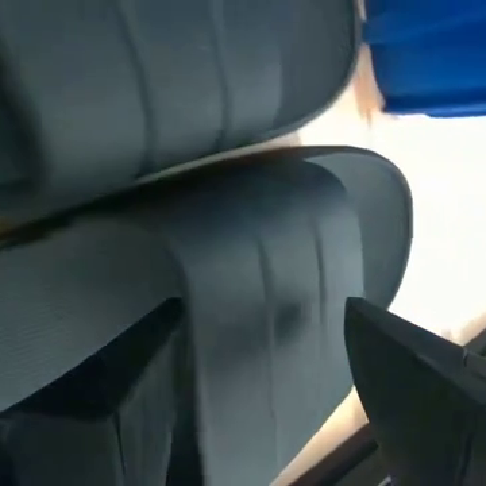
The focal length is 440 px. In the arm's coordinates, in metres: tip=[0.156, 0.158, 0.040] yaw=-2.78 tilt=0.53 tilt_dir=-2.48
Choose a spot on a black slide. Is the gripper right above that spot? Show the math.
Black slide: at (250, 297)
Where the gripper would land: (263, 309)
Gap right in the image ≈ -0.004 m
Gap up in the image ≈ 0.004 m
Image right, in the arm's axes = (cos(yaw), sin(yaw)) = (cos(-2.78), sin(-2.78)) = (-0.935, -0.354)
Image up, in the arm's axes = (-sin(yaw), cos(yaw)) = (0.354, -0.935)
Move = gap right × image right + gap up × image up = -0.004 × (-0.935, -0.354) + 0.004 × (0.354, -0.935) = (0.005, -0.002) m
Goal = tip + move = (0.156, 0.158) + (0.005, -0.002) = (0.161, 0.156) m
Distance to move = √(0.005² + (-0.002)²) = 0.005 m
Lined up (within 0.02 m)? 0.005 < 0.02, so yes
